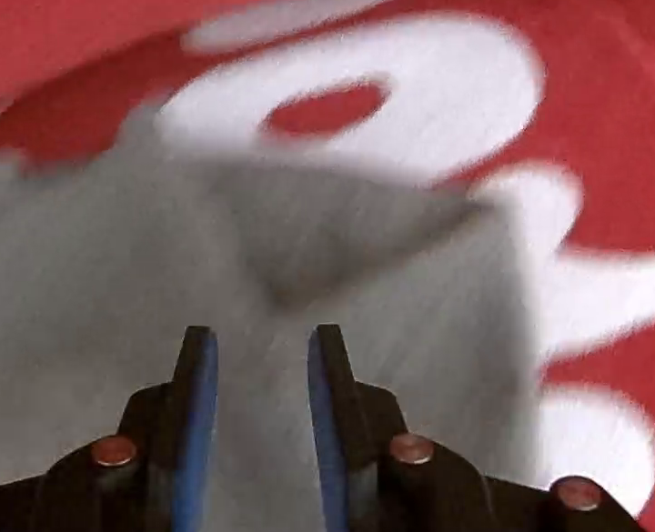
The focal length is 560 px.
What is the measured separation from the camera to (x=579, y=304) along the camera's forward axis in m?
0.17

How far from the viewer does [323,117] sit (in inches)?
7.71

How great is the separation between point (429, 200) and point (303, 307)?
5.3cm

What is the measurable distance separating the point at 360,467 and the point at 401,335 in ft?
0.28

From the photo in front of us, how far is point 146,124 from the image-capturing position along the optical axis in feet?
0.68

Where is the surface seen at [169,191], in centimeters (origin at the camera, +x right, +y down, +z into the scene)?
(-5.7, -2.7, 19.6)

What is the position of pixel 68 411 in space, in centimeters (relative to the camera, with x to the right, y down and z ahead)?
(-9.1, 5.4, 18.1)

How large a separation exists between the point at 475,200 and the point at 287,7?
0.11m

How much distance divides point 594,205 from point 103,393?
17.8 centimetres

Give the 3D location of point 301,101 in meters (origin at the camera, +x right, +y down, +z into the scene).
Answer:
(-0.009, -0.060, 0.199)

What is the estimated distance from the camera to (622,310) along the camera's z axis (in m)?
0.16

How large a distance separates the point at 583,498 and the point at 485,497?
17mm

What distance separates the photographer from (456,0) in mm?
204

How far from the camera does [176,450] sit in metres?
0.09

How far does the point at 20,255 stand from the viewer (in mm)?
203

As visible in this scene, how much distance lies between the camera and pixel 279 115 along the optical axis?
199mm

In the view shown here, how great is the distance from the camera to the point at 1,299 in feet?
0.66

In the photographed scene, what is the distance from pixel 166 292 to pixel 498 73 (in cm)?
14.3
